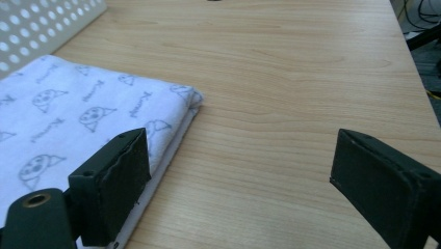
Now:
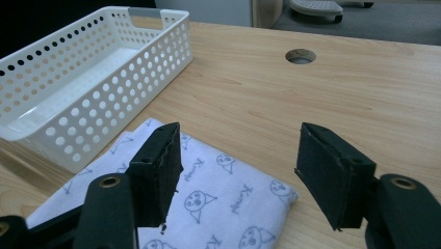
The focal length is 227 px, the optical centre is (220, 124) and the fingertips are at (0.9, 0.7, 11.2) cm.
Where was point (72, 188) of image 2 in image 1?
out of view
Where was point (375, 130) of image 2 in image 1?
[282, 41]
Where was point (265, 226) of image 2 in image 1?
[160, 117]
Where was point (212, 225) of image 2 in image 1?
[108, 131]
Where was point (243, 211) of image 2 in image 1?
[142, 113]
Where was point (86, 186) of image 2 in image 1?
out of view
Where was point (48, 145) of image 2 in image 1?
out of view
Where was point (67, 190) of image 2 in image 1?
out of view
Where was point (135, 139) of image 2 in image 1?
[26, 74]
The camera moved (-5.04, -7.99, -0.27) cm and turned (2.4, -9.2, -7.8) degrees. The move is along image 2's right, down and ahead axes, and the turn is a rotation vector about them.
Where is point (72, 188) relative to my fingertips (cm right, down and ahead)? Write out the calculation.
Same point in image 1: out of view, so can't triangulate
Depth by eye ≈ 21.0 cm
Right of the camera = (x − centre x) × depth ÷ focal length = (72 − 220) × 21.0 ÷ 227 = -13.7 cm
Down from the camera = (y − centre y) × depth ÷ focal length = (188 − 124) × 21.0 ÷ 227 = 5.9 cm
From the fingertips = (right, down, depth) − fingertips = (-13.7, 5.9, 21.0) − (0.9, 0.7, 11.2) = (-14.6, 5.2, 9.8) cm
Would closing now pinch that exact spot? no
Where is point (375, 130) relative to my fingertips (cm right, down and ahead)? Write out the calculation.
Same point in image 1: (282, 41)
Lens distortion: small
With the camera's turn undone = (282, 41) rotated by (-2.4, 9.2, 7.8) degrees = (333, 59)
Shift in y = 59 − 130 = -71 px
Pixels from centre = 59 − 124 = -65 px
Depth = (focal length × move down − pixels from centre × move ahead) ÷ shift = (227 × (-7.99) − (-65) × (-0.27)) ÷ (-71) = (-1813.73 − 17.55) ÷ (-71) = -1831.28 ÷ (-71) = 25.8 cm
Right of the camera ≈ 17.9 cm
Down from the camera ≈ 0.7 cm
From the fingertips = (right, down, depth) − fingertips = (17.9, 0.7, 25.8) − (0.9, 0.7, 11.2) = (17.0, 0.0, 14.6) cm
Would closing now pinch that exact spot? no
